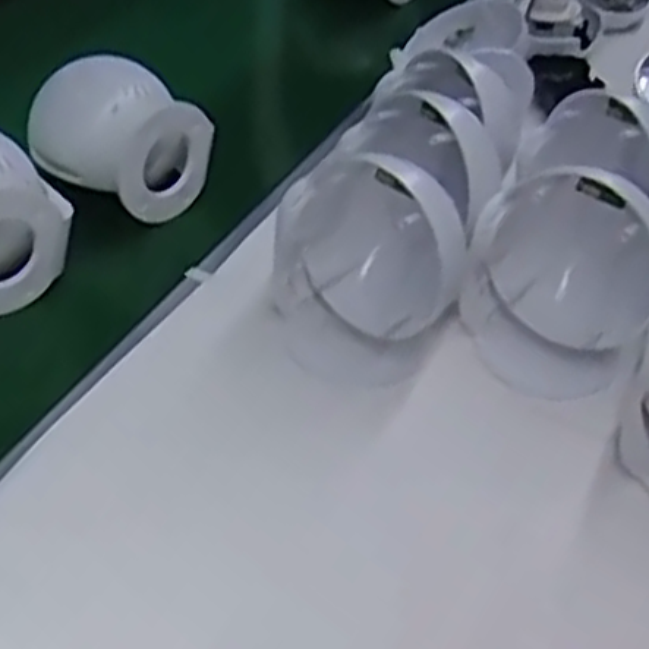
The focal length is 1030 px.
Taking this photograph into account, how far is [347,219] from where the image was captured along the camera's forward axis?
629 millimetres

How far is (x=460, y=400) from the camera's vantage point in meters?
0.62

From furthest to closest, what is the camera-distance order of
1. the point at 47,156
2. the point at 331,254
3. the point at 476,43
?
the point at 476,43 → the point at 47,156 → the point at 331,254

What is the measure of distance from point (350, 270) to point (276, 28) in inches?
38.67

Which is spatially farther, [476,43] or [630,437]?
[476,43]

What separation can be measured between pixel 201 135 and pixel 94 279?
13.0 centimetres

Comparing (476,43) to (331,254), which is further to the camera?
(476,43)

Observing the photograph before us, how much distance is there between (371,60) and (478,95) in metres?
0.45

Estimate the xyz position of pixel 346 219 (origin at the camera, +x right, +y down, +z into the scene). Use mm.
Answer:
(13, -64, 628)

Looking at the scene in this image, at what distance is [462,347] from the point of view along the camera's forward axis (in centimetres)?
65.9

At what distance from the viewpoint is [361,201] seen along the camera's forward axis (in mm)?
622

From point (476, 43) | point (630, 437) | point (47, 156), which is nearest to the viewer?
point (630, 437)

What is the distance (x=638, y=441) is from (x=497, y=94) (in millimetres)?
256

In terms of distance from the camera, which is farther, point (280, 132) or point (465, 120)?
point (280, 132)

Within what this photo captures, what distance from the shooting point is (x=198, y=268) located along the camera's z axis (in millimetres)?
687

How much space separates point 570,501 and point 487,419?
6.6 cm

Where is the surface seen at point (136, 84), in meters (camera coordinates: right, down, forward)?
(-0.133, -0.170, 0.717)

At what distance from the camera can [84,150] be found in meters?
0.70

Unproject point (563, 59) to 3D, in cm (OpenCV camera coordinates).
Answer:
(20.9, -23.2, 90.4)

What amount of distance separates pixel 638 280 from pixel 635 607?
0.622 feet

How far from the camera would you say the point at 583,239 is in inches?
24.03

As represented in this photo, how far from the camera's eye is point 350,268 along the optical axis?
0.64 m

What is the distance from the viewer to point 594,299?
2.059 ft
